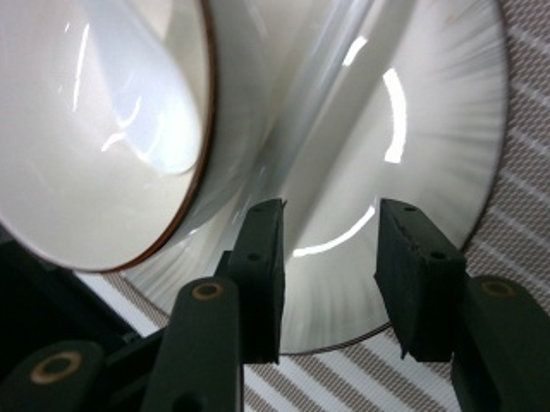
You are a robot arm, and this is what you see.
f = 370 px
Measure how far the bowl seen at 69,121 and the surface at 91,71 are from each other. Use cm.
2.3
how far away is the bowl seen at 69,121 from the camera in this shot
Use cm.
15.8
What's the camera's distance to the surface at 365,35? Use cm.
13.0
Tell me if the surface at 229,105 is farther away than the surface at 91,71. Write 1 for yes and 0 for no.
0
What distance is there between the surface at 279,88 and the surface at 348,151? Use cm.
3.8
From the camera's point of view, which is nearer: the surface at 279,88 or the surface at 519,127?
surface at 519,127
Can you tell how far the surface at 348,151 is from the camera? Use cm.
14.3
